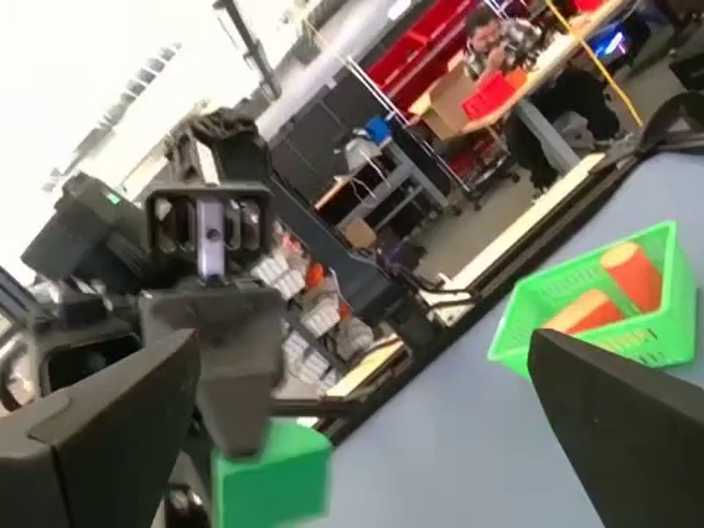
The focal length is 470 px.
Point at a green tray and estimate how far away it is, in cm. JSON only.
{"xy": [650, 338], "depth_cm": 32.5}
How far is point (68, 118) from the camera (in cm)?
337.3
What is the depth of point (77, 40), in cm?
307.5
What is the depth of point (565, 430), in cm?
9.2
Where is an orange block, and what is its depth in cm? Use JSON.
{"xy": [625, 261], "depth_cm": 37.0}
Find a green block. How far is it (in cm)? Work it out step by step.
Location: (269, 489)
Edges: (213, 474), (327, 474)
Apparent span = 327 - 213 = 114 px
Actual span: about 3.7 cm
Depth = focal length * actual span / apparent span = 470 * 3.7 / 114 = 15.3 cm
